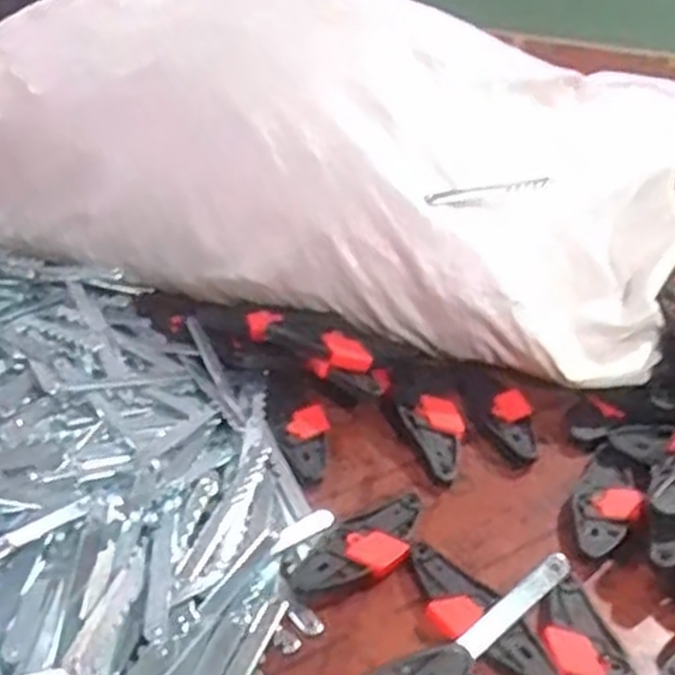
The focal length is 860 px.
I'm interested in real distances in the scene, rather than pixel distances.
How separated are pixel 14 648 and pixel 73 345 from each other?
26.8 centimetres

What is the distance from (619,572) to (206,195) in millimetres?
441

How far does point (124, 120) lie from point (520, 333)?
375 mm

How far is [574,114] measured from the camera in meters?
0.84

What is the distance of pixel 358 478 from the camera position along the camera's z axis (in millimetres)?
644

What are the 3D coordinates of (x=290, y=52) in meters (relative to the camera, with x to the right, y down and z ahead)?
(-0.040, -0.243, 0.744)

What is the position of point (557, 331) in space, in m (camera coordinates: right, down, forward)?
(0.183, -0.004, 0.721)

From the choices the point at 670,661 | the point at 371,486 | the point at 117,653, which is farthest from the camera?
the point at 371,486

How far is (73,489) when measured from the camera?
1.786 ft

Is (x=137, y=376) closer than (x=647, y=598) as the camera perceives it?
No

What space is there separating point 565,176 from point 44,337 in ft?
1.60

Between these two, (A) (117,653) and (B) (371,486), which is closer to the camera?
(A) (117,653)

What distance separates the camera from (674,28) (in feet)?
5.28

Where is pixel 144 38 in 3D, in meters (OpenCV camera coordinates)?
(-0.164, -0.253, 0.733)

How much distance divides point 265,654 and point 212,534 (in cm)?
8.8

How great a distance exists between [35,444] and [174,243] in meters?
0.24

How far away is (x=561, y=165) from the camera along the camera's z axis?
32.07 inches

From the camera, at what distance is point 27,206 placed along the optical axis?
0.77m

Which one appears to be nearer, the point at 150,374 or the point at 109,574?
the point at 109,574

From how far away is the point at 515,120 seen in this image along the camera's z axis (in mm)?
822

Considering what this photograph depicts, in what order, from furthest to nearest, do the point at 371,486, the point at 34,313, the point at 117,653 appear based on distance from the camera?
the point at 34,313 > the point at 371,486 > the point at 117,653

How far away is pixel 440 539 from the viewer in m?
0.60

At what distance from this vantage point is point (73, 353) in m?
0.67
